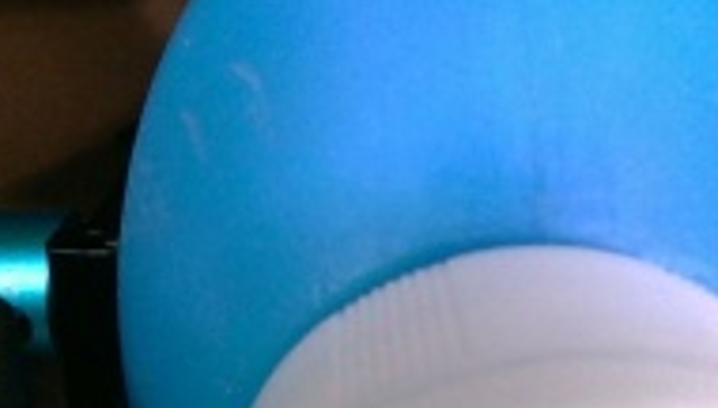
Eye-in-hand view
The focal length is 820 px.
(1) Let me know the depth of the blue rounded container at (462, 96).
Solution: about 6cm
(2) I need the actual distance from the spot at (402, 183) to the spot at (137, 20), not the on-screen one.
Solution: about 15cm
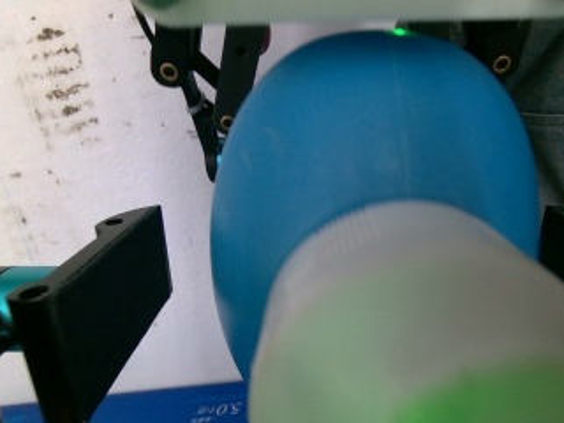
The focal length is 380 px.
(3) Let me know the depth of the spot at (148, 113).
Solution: about 25cm
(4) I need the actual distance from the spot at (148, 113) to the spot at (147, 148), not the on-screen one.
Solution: about 2cm
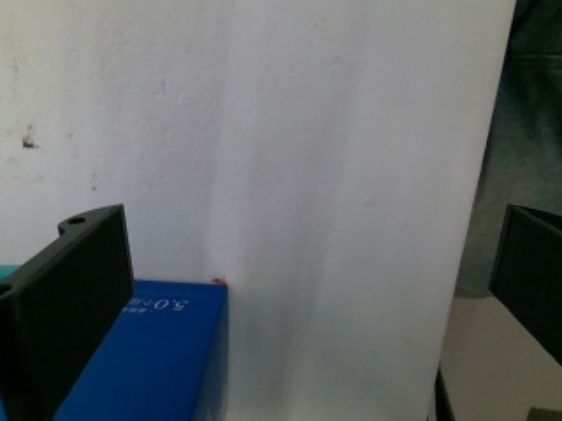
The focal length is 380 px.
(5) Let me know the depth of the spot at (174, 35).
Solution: about 20cm
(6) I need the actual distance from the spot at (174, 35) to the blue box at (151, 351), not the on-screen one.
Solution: about 16cm
